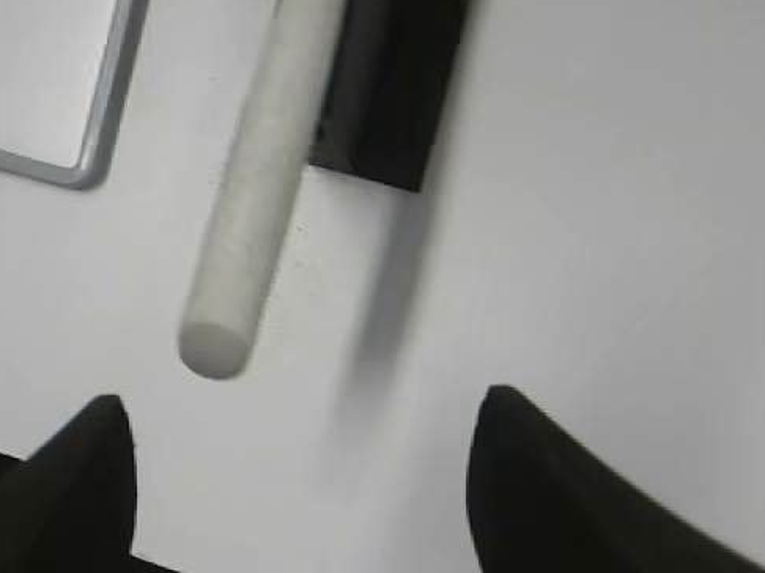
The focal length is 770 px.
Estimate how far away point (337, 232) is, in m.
0.33
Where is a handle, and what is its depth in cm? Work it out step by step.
Location: (251, 219)
Opposite edges: (233, 146), (302, 167)
Apparent size = sqrt((302 - 233)^2 + (167 - 146)^2) = 72 px
Physical size ≈ 1.8 cm
Depth = focal length * physical size / apparent size = 770 * 1.8 / 72 = 19.2 cm
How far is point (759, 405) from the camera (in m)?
0.31
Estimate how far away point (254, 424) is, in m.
0.33
